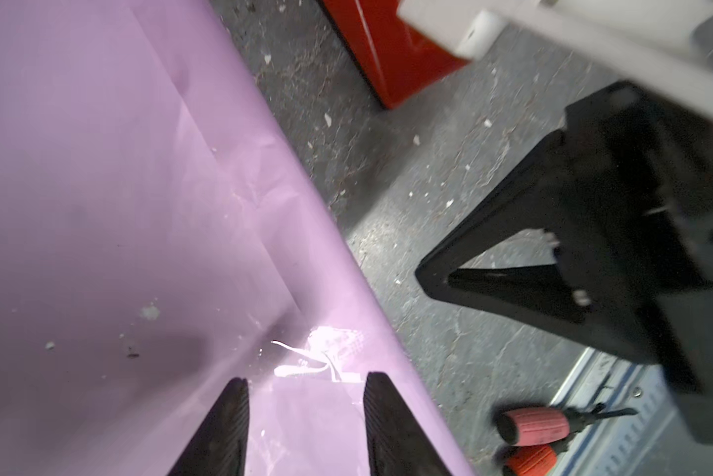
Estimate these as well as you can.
What's the approach distance from the fingertips to the red tape dispenser @ (373, 4)? (in inches) Return JSON.
Answer: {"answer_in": 4.7}
In the gripper's own coordinates, how far up or down is the red tape dispenser @ (373, 4) from its approach axis? (in inches) Return JSON. Positive means up.
Answer: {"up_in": 3.9}
Should the hand be moved left or right to match up with the red tape dispenser @ (373, 4)? Return JSON.
Answer: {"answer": "right"}
